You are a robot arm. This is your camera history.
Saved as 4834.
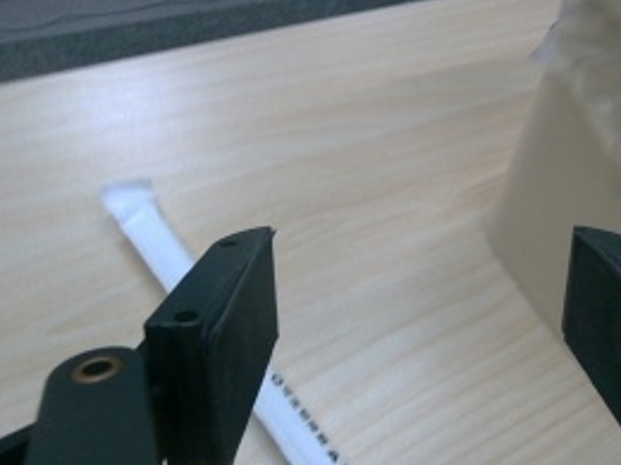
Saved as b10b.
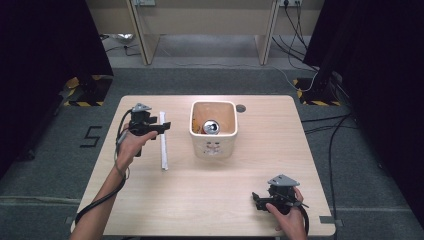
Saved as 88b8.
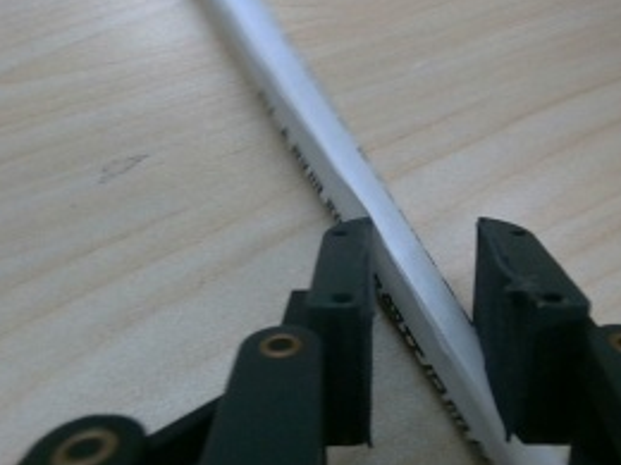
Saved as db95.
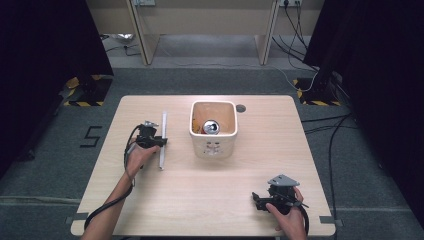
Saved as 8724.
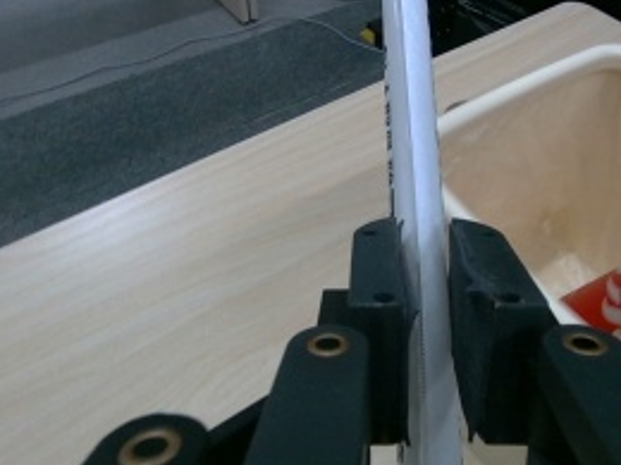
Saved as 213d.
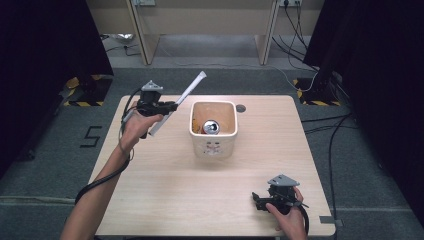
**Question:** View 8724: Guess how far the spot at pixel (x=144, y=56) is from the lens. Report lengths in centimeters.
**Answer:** Depth: 161.7 cm.

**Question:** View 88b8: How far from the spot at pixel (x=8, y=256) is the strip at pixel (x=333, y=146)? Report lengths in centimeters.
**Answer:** Approximately 7.5 cm.

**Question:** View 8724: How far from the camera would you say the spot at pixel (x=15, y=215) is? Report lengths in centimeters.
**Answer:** The camera is 125.4 cm from the spot at pixel (x=15, y=215).

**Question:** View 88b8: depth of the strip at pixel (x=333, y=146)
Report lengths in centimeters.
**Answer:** About 12.5 cm.

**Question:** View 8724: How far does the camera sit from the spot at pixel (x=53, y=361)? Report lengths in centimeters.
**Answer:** 31.2 cm, roughly.

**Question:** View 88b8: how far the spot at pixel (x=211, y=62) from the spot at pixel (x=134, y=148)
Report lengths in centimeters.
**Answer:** My estimate is 3.1 cm.

